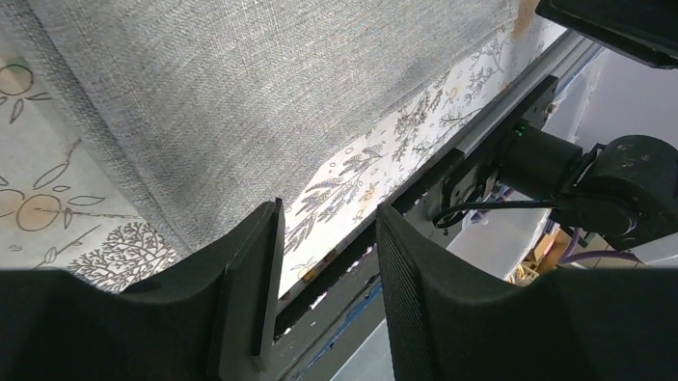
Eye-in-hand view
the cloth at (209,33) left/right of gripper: left
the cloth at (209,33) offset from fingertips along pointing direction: 3.8 centimeters
